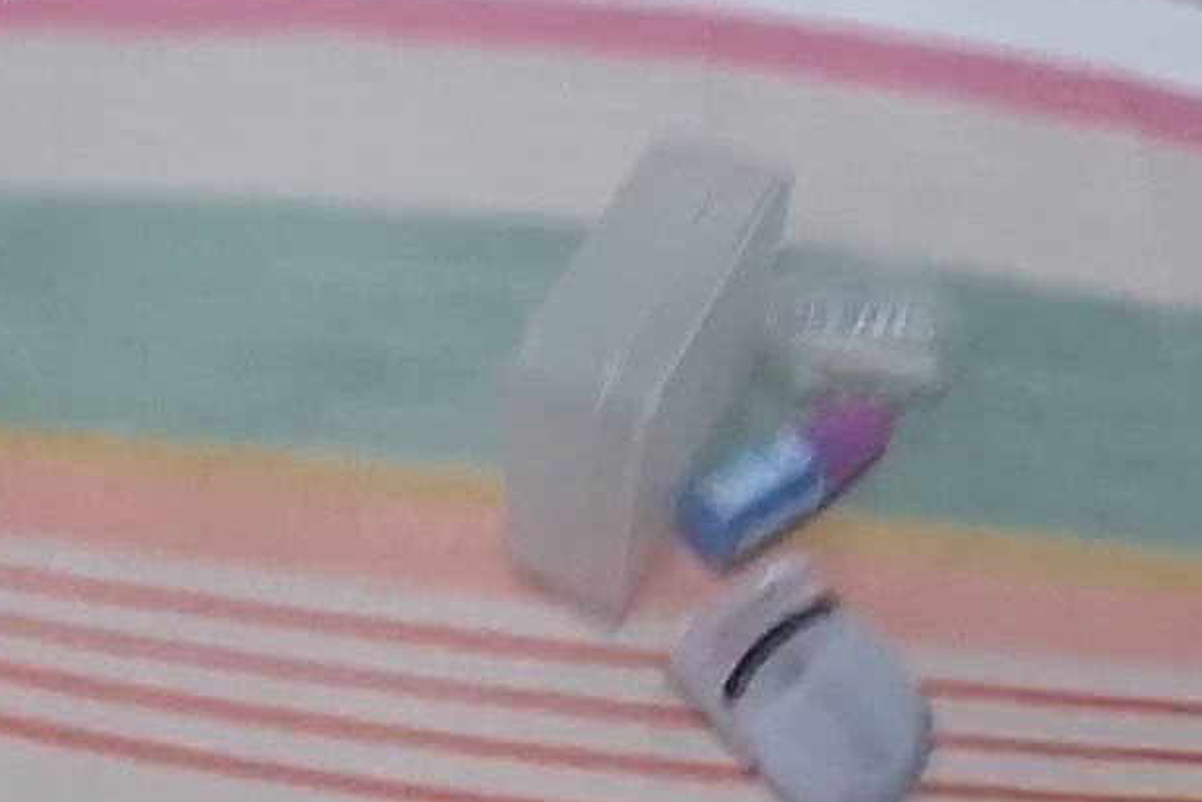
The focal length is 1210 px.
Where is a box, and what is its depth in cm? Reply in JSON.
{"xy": [651, 329], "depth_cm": 21.1}
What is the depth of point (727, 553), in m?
0.265
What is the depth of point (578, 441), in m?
0.216
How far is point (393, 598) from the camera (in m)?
0.270
